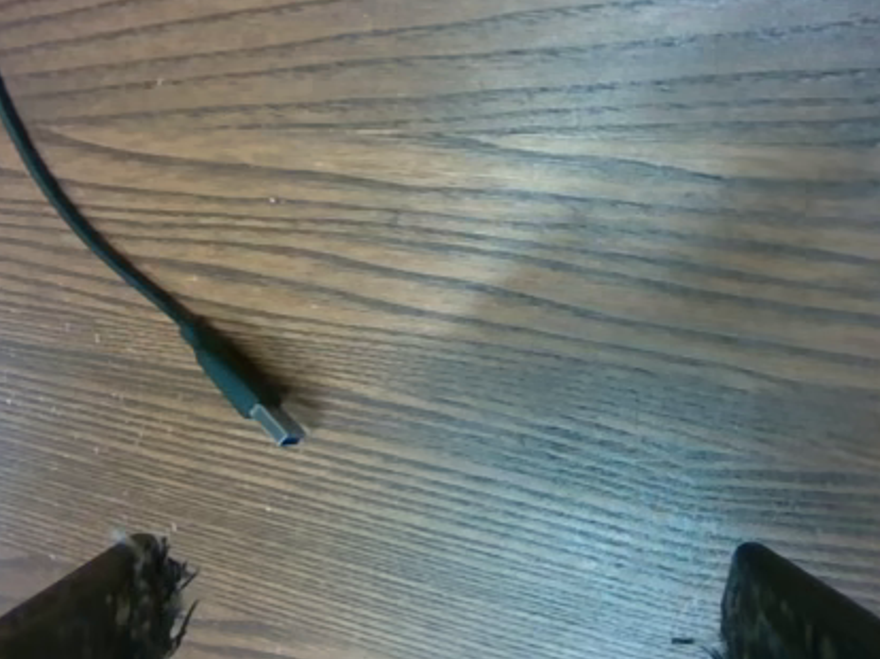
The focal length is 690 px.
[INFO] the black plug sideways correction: 2.7 inches to the left
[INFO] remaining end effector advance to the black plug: 4.1 inches
